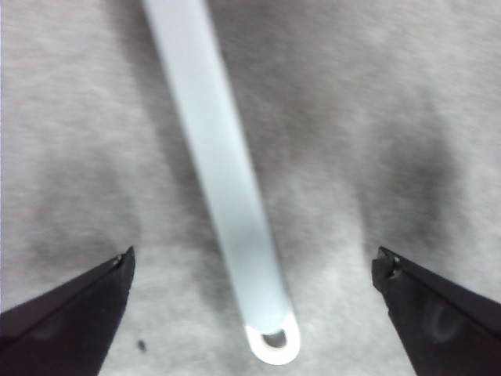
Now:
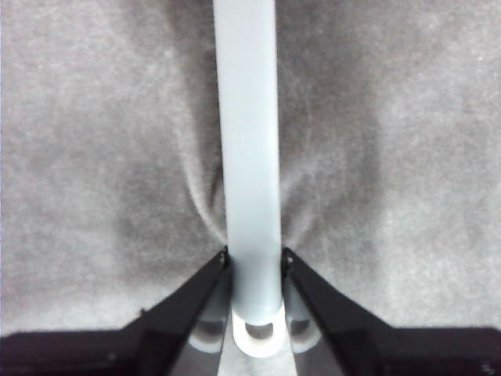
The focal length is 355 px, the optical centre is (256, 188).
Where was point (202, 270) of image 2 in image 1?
on the gripper
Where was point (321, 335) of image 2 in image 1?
on the gripper
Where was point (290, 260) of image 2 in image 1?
on the gripper
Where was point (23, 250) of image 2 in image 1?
hidden
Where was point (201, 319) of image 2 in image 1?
on the gripper
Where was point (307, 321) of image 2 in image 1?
on the gripper
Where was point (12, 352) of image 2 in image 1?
on the gripper
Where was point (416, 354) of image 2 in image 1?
on the gripper
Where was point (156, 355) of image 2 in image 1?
on the gripper
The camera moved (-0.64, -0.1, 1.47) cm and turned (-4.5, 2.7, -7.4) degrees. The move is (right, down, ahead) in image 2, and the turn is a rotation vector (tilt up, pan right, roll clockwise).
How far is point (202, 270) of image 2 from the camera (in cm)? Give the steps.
In image 1: it moves with the camera, so can't triangulate
Depth ≈ 11.1 cm
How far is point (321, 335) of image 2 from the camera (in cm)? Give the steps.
In image 1: it moves with the camera, so can't triangulate
Depth ≈ 8.2 cm
